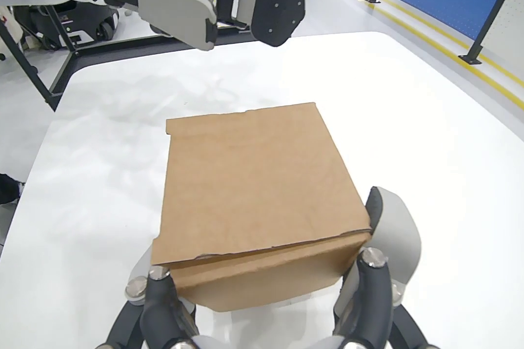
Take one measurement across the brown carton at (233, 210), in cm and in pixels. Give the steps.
Physical size ~ 8.1 cm
Endpoints: (161, 219), (359, 196)
Size in the image = sqrt((359 - 161)**2 + (219 - 196)**2) = 199 px
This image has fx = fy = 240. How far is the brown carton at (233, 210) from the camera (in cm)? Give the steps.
Depth = focal length * physical size / size in the image = 240 * 8.1 / 199 = 9.8 cm
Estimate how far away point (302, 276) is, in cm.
10.2
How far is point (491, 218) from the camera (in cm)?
22.6
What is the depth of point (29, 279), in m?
0.183
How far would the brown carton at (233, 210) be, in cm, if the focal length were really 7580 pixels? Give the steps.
Depth = focal length * physical size / size in the image = 7580 * 8.1 / 199 = 308.5 cm
